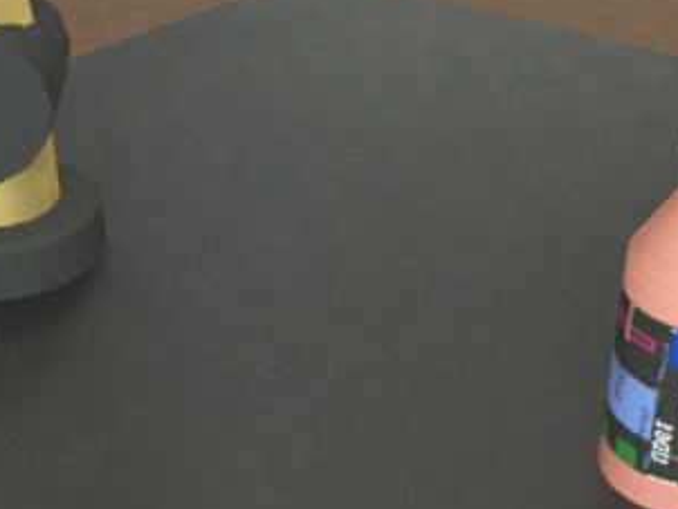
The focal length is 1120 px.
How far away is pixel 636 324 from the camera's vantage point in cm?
42.5

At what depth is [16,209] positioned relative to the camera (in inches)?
22.44

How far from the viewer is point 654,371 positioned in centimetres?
42.5

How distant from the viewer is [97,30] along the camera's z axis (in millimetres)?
2817

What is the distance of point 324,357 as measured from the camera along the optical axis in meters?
0.535

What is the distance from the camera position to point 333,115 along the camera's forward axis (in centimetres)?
77.6

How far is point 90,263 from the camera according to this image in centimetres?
59.5

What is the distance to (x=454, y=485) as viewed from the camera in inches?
18.23
